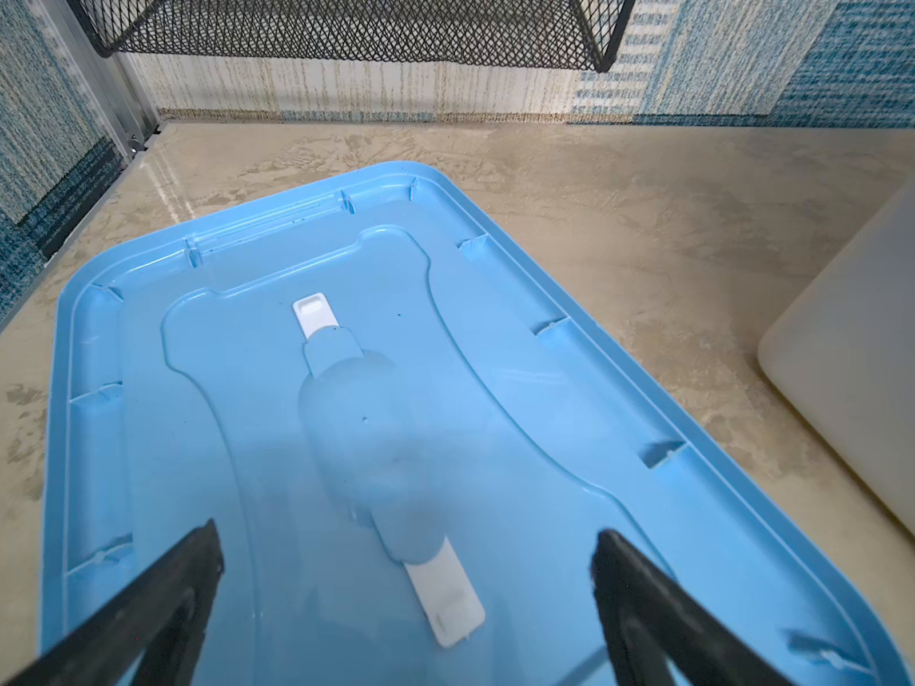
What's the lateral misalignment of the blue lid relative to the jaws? Approximately 0.4 centimetres right.
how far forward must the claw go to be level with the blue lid Still 7.4 centimetres.
